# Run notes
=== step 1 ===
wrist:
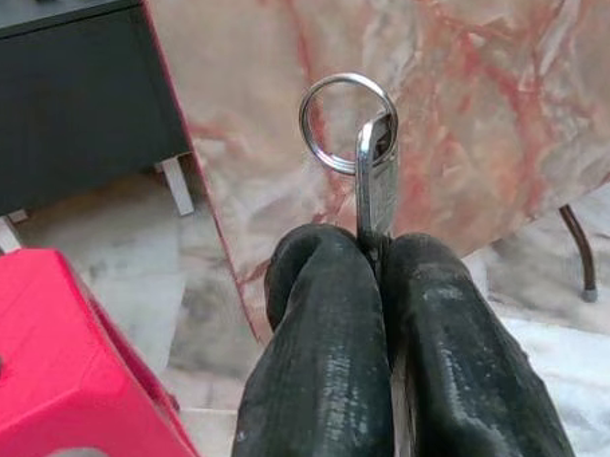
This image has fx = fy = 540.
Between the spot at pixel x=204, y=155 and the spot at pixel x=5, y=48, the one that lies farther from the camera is the spot at pixel x=5, y=48.
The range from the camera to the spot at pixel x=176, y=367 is 1.052 meters.
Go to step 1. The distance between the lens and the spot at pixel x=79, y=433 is 0.528 meters.
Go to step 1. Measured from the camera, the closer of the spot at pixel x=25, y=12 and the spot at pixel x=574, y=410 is the spot at pixel x=574, y=410.
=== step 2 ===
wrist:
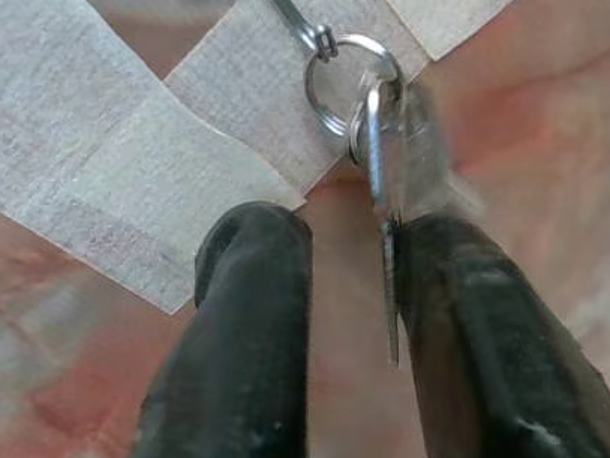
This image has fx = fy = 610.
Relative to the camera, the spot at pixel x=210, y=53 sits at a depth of 0.109 meters.
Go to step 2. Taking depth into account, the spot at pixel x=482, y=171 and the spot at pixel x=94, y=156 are 0.086 meters apart.
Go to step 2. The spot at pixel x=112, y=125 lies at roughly 0.108 meters from the camera.
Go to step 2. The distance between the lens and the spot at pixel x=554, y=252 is 0.163 meters.
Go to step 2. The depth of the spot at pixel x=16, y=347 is 0.118 meters.
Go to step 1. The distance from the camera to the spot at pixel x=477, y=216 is 0.821 meters.
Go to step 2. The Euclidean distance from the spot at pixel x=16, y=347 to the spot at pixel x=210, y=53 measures 0.068 meters.
